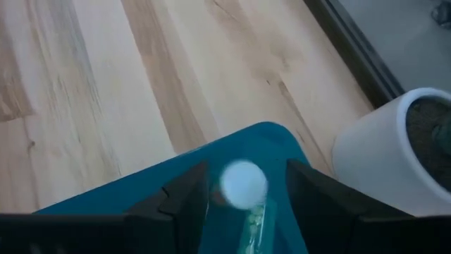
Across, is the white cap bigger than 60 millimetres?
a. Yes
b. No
b. No

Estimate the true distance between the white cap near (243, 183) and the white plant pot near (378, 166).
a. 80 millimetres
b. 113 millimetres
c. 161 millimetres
b. 113 millimetres

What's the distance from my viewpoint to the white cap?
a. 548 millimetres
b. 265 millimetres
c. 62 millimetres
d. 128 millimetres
d. 128 millimetres

